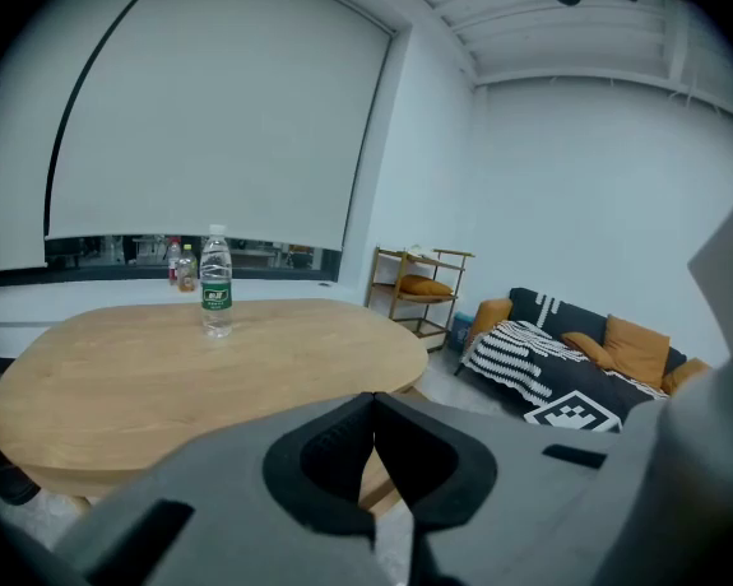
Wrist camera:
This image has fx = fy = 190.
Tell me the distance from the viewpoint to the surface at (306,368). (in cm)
33.4 cm.
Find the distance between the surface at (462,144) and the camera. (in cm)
145.1 cm.
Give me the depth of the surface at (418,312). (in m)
1.748 m.
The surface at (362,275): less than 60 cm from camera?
No.
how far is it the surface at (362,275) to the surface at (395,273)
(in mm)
315 mm.
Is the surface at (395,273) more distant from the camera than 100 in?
No.
